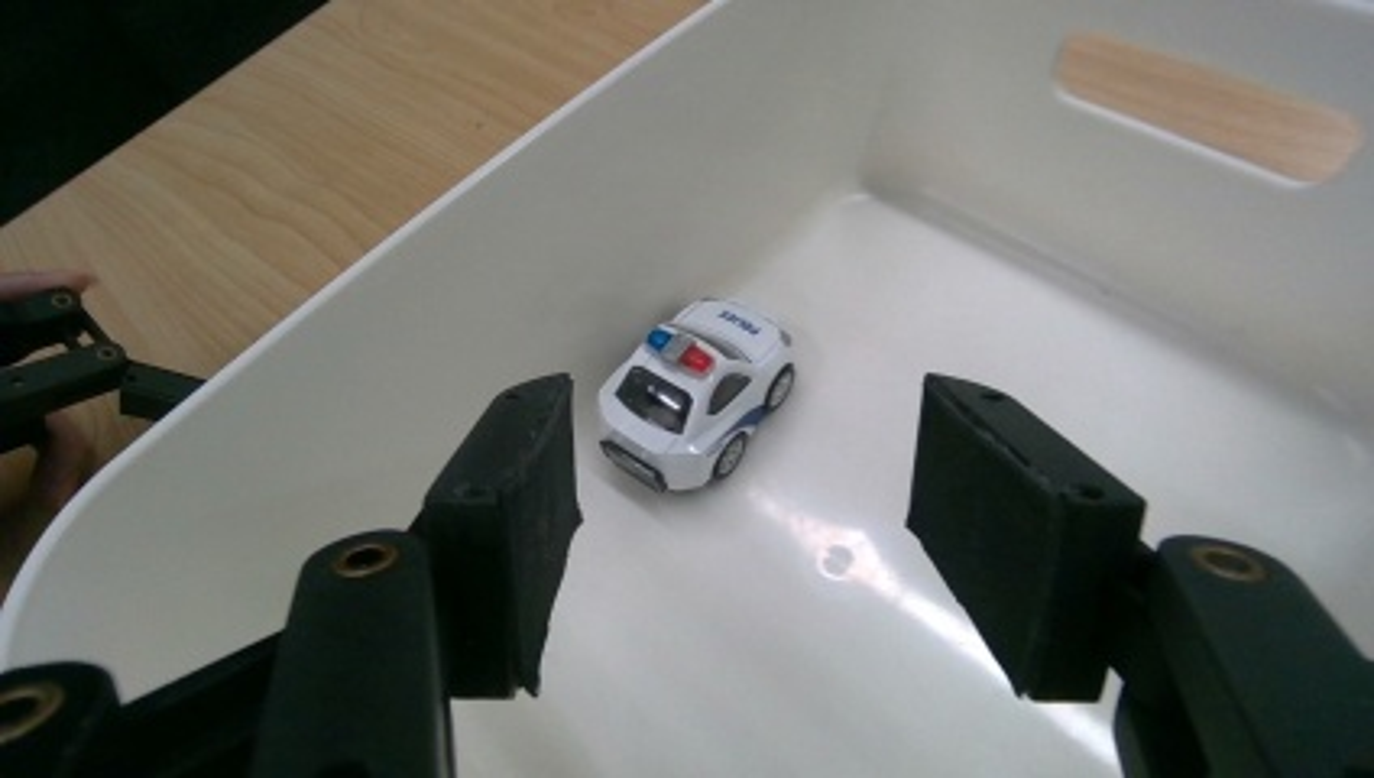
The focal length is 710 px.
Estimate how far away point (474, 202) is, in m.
0.17
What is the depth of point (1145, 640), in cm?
6.6
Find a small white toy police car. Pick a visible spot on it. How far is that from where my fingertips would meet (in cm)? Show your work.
Where the fingertips would meet: at (741, 429), depth ≈ 11.2 cm
Small white toy police car: at (698, 390), depth ≈ 19.1 cm
Ahead = object depth - fingertip depth = 19.1 - 11.2 = 7.9 cm
Right of the fingertips ≈ -0.5 cm
Down from the fingertips ≈ -0.6 cm
Distance = sqrt(ahead^2 + right^2 + down^2) = sqrt(7.9^2 + (-0.5)^2 + (-0.6)^2) = 7.9 cm
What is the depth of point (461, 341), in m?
0.18
